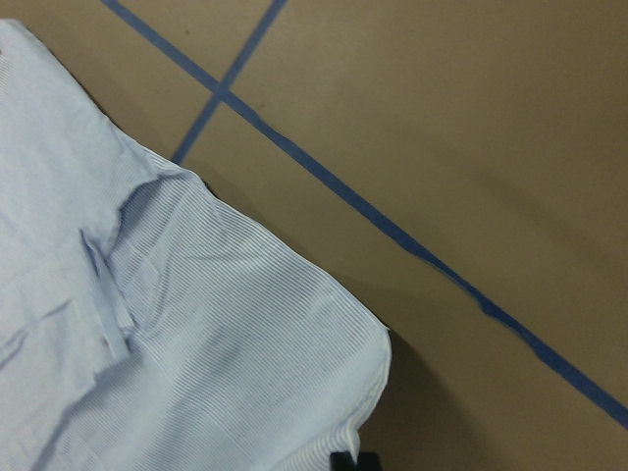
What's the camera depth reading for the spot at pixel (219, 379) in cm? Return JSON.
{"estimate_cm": 34.8}
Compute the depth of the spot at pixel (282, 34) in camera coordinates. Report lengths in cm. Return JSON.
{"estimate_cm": 34.8}
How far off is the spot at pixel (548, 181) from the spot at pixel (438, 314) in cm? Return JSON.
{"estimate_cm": 11.0}
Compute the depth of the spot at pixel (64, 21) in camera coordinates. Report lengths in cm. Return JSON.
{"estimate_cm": 42.2}
